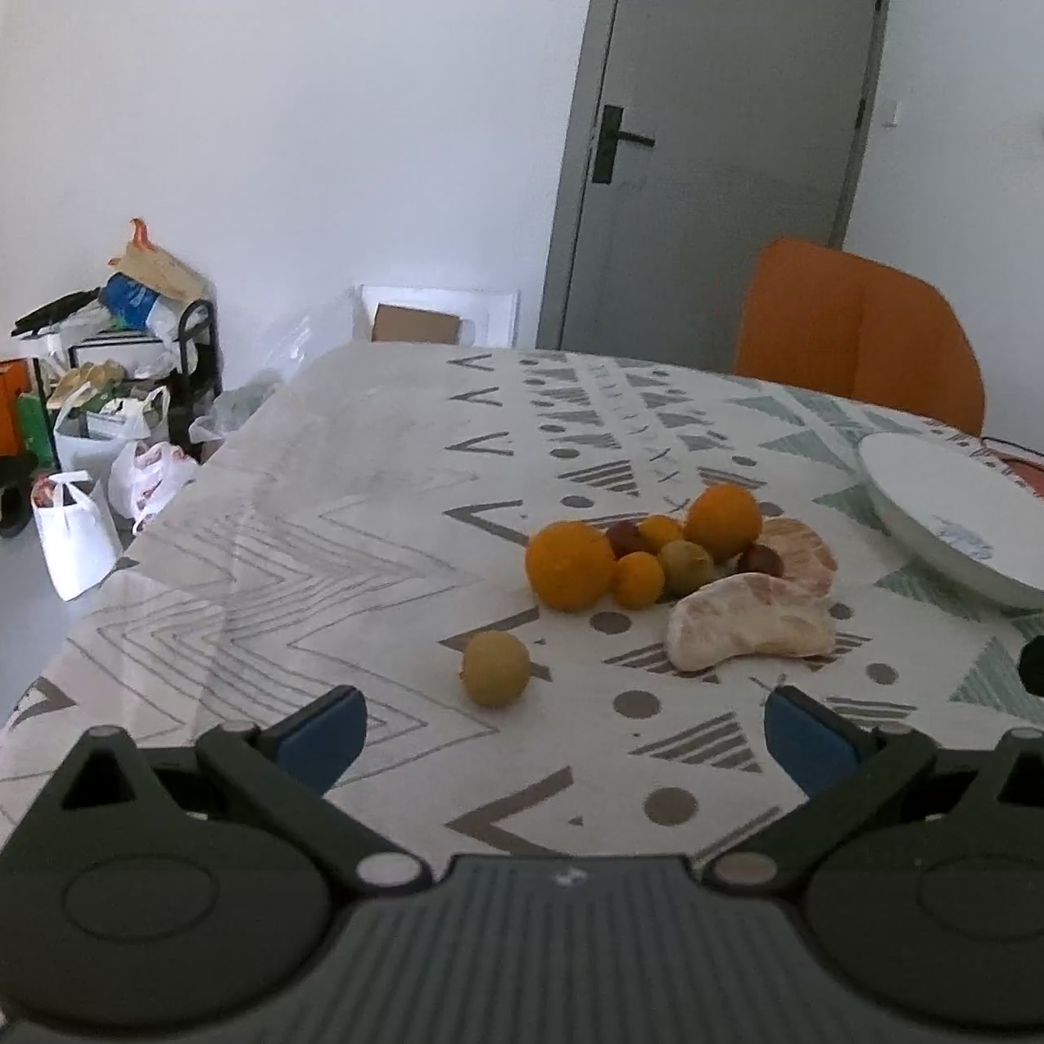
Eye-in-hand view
The white plate seen at (968, 519) doesn't move. Which way, right or left, does the small orange seen at (567, 559) need to travel in the image to reach it?
=> right
Would a person carrying the patterned cloth seen at (354, 534) over to the white plate seen at (968, 519) have to move it toward the right or the left side of the photo?
=> right
Hey, can you tell me if the small yellow-green fruit seen at (494, 663) is narrower than 1 cm? True or false?
=> false
Seen from the camera, does the small yellow-green fruit seen at (494, 663) appear closer or farther than the white plate seen at (968, 519)?
=> closer
Versus the white plate seen at (968, 519), is the small yellow-green fruit seen at (494, 663) further right or further left in the image?
=> left
Is the small orange seen at (567, 559) more than 2 cm wide from edge to edge? True or false?
=> true
